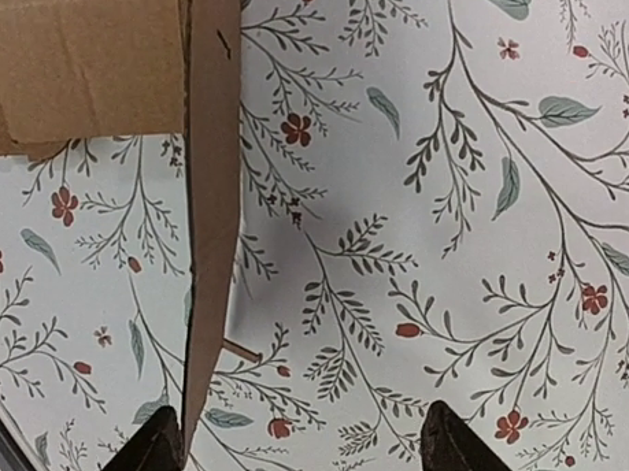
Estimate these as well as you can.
When adding a border on one side to centre the floral cloth at (487, 141), which side gets the border, right or left? right
If every pixel's y were replaced by height minus y, which side would the paper box at (81, 19) land on, left or right? left
